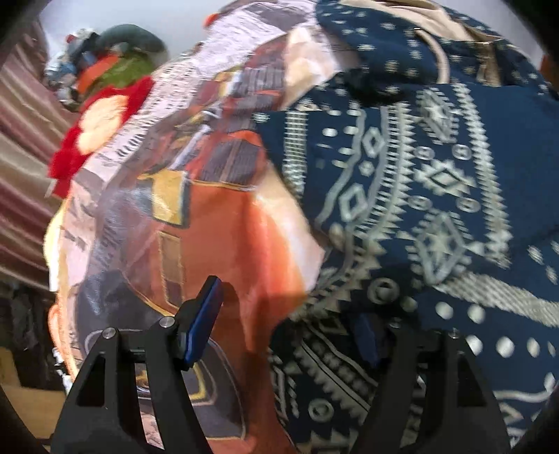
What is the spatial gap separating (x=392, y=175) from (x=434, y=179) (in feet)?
0.097

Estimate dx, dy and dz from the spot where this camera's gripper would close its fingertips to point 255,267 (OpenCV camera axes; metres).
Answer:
(-0.016, -0.006, 0.010)

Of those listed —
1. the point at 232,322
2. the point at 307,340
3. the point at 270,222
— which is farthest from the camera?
the point at 270,222

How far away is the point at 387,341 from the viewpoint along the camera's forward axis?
6.3 cm

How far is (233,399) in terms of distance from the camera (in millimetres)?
109

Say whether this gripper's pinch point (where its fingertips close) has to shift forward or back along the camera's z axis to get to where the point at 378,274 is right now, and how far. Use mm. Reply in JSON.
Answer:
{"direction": "back", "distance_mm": 33}

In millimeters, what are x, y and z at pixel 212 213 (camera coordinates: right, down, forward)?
(-43, -7, 132)

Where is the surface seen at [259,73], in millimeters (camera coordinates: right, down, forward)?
(-22, -161, 186)

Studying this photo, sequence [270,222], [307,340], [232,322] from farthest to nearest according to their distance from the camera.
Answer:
[270,222]
[232,322]
[307,340]

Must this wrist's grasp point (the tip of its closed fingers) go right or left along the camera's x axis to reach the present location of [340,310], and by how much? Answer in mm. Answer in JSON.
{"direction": "right", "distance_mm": 31}

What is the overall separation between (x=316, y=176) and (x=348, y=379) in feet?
0.397

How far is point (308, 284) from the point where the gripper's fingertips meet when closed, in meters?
0.020

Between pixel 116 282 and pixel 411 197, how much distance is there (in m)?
0.192

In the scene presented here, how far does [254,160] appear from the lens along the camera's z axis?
0.523 feet

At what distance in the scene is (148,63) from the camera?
36.33 inches

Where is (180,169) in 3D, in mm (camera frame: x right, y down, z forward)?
(-69, -39, 134)

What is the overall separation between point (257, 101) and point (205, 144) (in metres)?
0.067

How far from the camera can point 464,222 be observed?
0.288 feet

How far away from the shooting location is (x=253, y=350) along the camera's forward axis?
123 millimetres

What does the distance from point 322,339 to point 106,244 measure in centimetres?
14.3

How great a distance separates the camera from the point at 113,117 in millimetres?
258

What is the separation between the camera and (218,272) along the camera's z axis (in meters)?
0.128

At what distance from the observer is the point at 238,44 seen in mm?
260

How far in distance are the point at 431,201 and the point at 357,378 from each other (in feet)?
0.348

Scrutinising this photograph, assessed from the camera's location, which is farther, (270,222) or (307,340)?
(270,222)

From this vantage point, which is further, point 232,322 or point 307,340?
point 232,322
